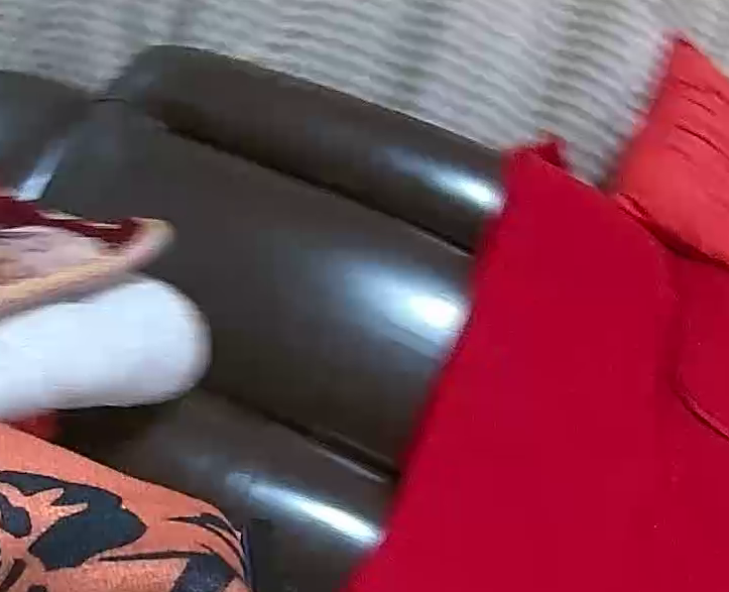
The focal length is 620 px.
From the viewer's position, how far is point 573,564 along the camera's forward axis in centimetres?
53.2

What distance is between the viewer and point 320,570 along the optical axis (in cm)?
50.6

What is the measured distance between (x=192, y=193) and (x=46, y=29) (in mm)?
461

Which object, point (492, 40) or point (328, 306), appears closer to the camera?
point (328, 306)

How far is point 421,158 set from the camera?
68.2cm

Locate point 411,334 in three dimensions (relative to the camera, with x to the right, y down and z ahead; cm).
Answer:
(4.7, 3.6, 60.6)

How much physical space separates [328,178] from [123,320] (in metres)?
0.351

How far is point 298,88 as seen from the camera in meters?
0.713

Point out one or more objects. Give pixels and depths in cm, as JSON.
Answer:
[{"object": "red cushion", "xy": [653, 492], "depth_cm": 56.8}, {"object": "sofa", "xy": [300, 250], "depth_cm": 62.9}]

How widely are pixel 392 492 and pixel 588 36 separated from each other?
68.9cm

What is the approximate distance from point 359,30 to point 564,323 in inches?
19.07

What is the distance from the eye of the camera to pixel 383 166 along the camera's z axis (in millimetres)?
675

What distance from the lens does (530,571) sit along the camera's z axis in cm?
52.6

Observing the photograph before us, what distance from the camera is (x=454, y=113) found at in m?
0.838

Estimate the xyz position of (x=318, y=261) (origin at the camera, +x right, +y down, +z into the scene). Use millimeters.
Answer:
(-46, -34, 626)

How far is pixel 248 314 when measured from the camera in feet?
1.979

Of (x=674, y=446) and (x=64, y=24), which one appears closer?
(x=674, y=446)

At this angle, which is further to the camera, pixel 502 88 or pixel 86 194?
pixel 502 88
